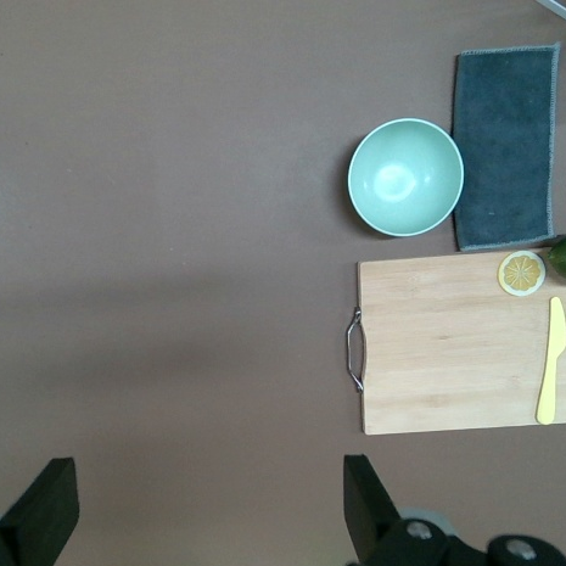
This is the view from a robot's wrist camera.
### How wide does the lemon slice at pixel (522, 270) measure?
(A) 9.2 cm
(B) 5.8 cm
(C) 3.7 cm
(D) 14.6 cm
B

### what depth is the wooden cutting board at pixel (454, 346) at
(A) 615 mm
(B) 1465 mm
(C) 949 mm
A

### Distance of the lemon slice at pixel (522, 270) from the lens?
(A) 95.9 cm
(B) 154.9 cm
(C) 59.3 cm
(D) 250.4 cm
C

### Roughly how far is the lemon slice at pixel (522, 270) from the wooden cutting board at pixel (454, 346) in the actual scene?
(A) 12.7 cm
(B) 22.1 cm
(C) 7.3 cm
A

